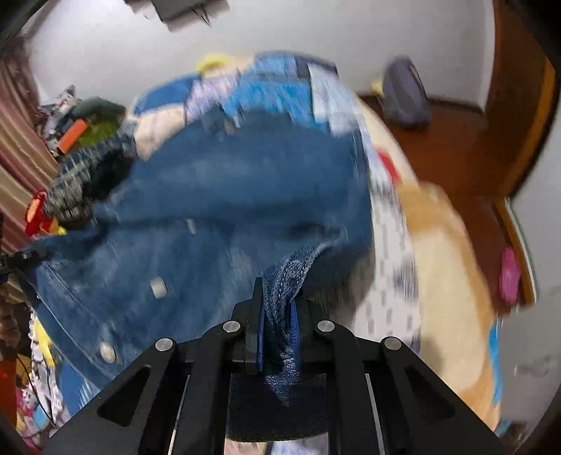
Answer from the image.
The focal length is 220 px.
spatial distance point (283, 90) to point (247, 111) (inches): 5.1
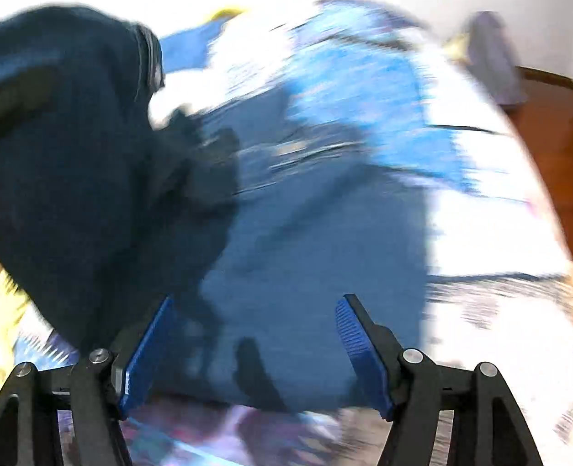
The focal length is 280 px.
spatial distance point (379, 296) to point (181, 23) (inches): 56.1
